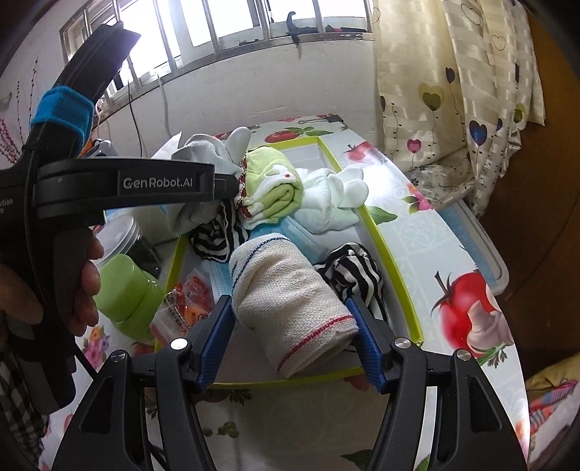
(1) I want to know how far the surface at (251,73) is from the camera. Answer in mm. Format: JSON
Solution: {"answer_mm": 458}
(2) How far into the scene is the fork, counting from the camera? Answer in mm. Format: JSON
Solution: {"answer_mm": null}
